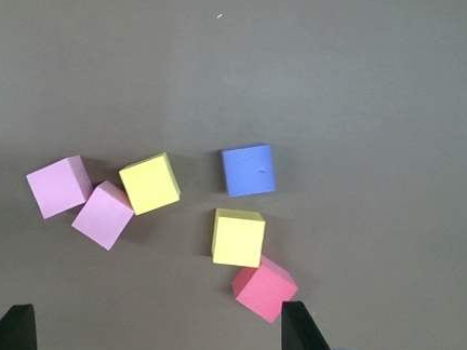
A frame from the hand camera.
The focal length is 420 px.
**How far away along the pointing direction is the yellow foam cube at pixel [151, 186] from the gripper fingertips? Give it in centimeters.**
37.7 cm

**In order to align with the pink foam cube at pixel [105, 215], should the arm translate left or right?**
left

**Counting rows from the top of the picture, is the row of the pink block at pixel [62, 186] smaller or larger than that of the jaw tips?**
smaller

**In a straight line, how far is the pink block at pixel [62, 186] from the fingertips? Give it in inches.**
16.1 in

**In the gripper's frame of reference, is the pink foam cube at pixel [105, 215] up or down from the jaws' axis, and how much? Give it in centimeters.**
down by 5.9 cm

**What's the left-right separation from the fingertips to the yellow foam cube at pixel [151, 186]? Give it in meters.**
left by 0.030 m

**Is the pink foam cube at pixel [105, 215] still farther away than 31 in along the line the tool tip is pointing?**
no

